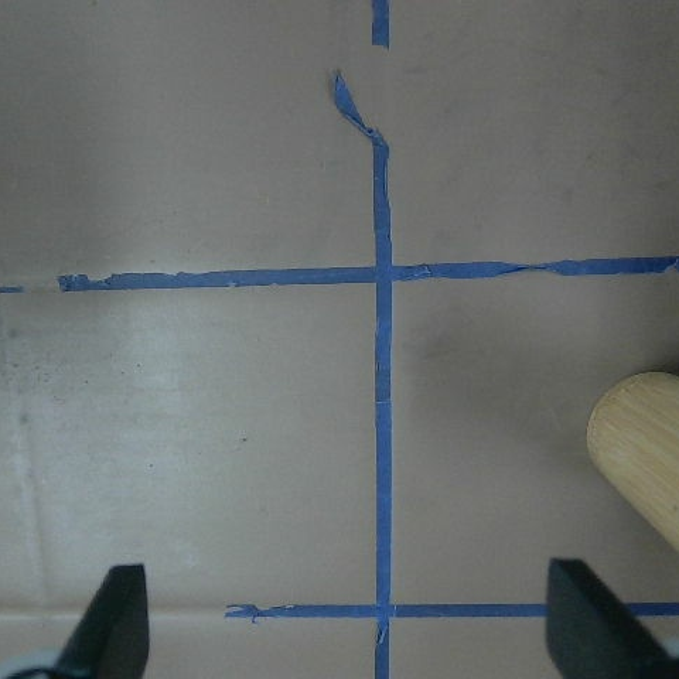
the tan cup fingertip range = 0.26 metres
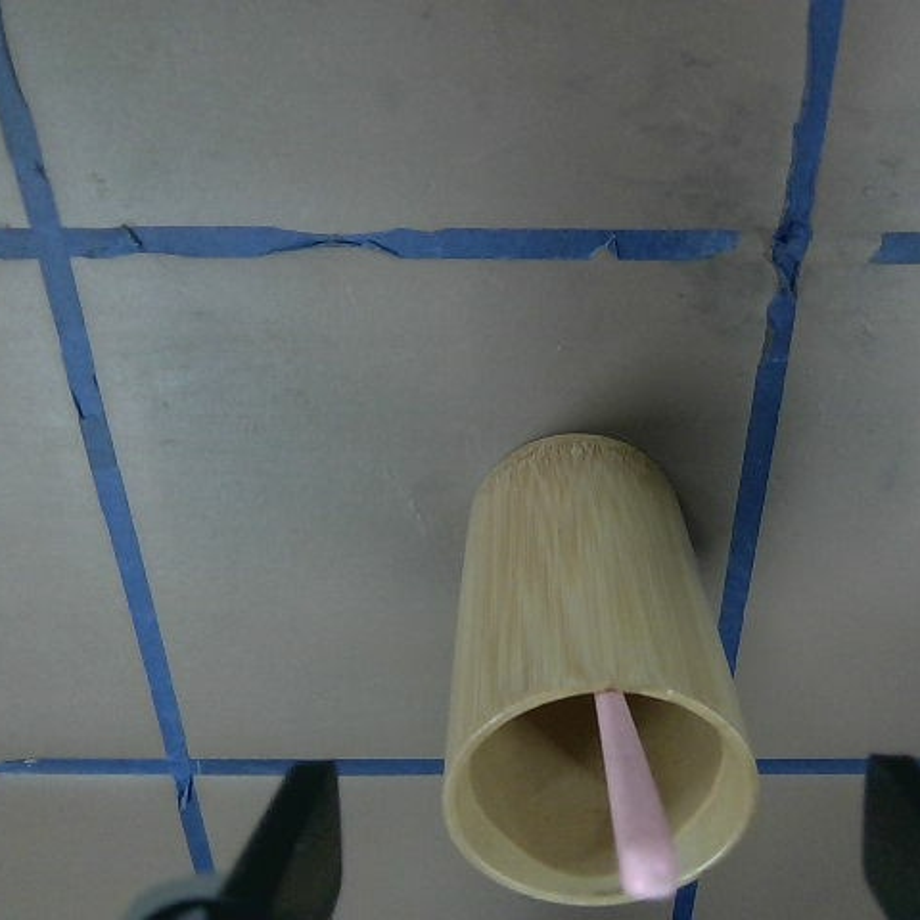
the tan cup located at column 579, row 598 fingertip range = 0.08 metres
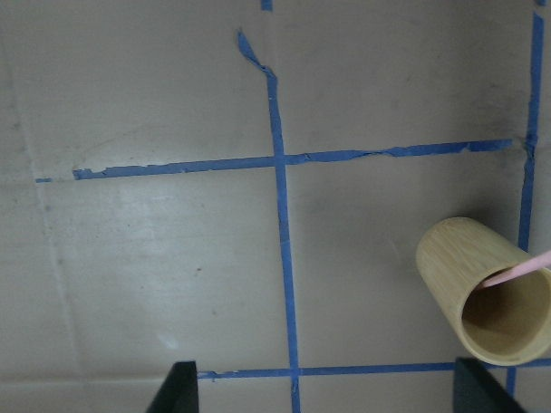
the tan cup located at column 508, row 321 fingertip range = 0.26 metres
